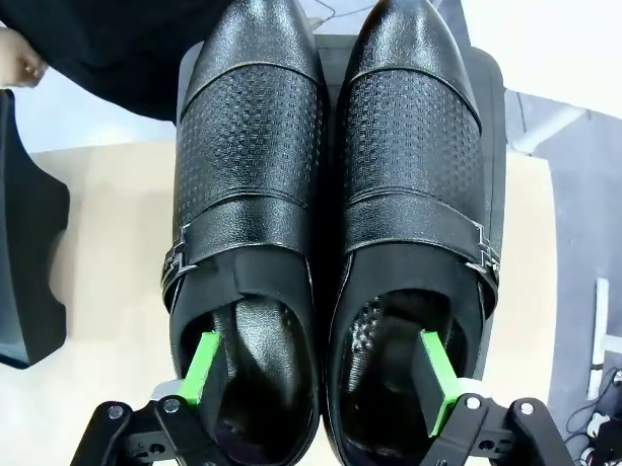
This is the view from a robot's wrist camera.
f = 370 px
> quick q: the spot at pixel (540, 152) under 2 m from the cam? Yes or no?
yes
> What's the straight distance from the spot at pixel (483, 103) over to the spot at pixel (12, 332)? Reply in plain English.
The spot at pixel (483, 103) and the spot at pixel (12, 332) sit about 0.412 m from each other.
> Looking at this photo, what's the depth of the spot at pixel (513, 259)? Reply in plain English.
The scene depth at the spot at pixel (513, 259) is 0.298 m.
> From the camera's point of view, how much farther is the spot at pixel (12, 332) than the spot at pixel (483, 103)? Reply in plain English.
The extra depth of the spot at pixel (12, 332) over the spot at pixel (483, 103) is 0.037 m.
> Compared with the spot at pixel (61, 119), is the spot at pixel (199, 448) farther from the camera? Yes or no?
no
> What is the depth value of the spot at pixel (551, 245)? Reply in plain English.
The camera sees the spot at pixel (551, 245) at a depth of 0.302 m.
